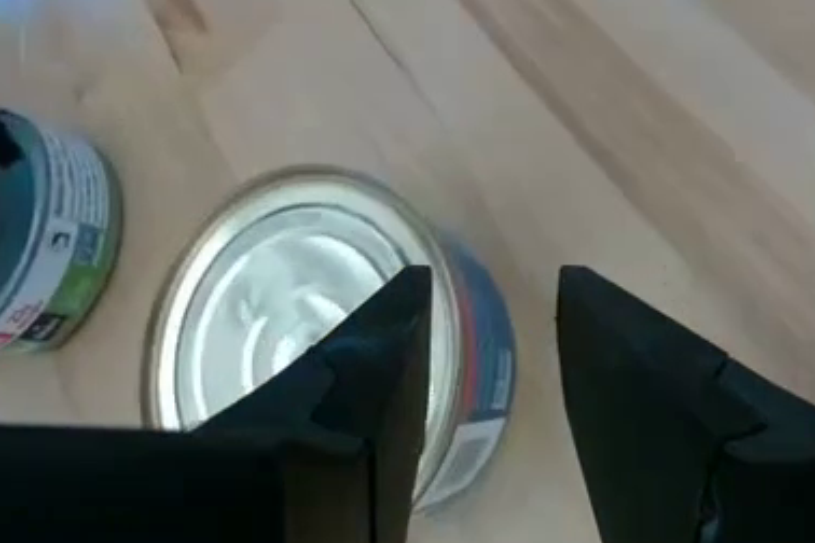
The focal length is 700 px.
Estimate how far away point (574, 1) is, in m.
0.193
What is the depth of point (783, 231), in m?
0.153
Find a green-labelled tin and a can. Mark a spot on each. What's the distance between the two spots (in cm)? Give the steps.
Green-labelled tin: at (39, 268), depth ≈ 22.1 cm
Can: at (311, 235), depth ≈ 16.2 cm
Difference across the image ≈ 9.8 cm
Depth difference = 22.1 − 16.2 = 5.9 cm
Straight-line distance = √(difference across the image² + depth difference²) = √(9.8² + 5.9²) = 11.4 cm
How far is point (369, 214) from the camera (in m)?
0.157
